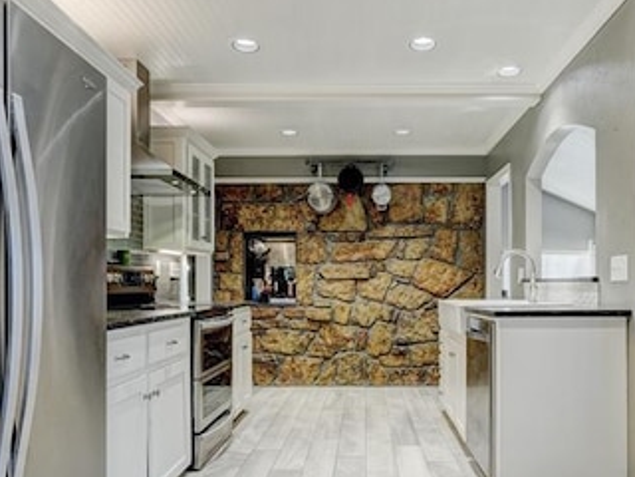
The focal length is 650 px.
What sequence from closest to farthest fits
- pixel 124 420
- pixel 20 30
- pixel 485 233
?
pixel 20 30, pixel 124 420, pixel 485 233

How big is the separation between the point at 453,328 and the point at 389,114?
1.92 meters

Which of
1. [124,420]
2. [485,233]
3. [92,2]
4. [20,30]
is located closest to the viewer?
[20,30]

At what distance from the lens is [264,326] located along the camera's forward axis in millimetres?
7016

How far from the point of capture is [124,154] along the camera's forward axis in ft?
11.9

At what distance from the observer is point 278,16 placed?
3.61 meters

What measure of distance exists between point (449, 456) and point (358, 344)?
120 inches

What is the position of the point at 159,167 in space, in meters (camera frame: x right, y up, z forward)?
(-0.93, 0.41, 4.02)

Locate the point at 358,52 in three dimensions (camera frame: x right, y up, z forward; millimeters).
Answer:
(267, 1151, 4154)

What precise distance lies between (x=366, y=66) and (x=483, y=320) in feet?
6.46

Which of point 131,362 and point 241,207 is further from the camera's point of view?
point 241,207

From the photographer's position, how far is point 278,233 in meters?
7.12

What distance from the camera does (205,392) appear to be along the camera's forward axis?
384 cm

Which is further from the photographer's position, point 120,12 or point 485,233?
point 485,233

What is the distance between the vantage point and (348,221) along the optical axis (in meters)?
7.01

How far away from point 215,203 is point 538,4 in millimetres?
4482

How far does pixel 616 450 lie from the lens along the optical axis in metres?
2.99

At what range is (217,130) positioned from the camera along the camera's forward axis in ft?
20.1

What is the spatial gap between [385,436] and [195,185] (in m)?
2.28

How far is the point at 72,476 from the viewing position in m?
1.89

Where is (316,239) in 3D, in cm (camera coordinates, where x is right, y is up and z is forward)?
(1, -2, 706)

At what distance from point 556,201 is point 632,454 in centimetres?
467

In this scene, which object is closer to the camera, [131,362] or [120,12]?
[131,362]
